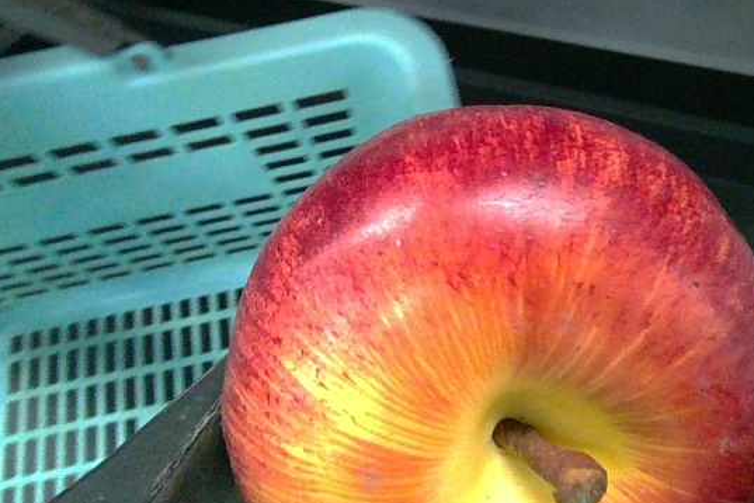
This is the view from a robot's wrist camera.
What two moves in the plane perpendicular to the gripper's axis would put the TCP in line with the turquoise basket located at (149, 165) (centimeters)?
To line the gripper up with the turquoise basket located at (149, 165) in its own frame, it should move 15.7 centimeters to the left and 4.5 centimeters down.

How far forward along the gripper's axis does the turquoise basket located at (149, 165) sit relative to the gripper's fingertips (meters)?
Approx. 0.186 meters.

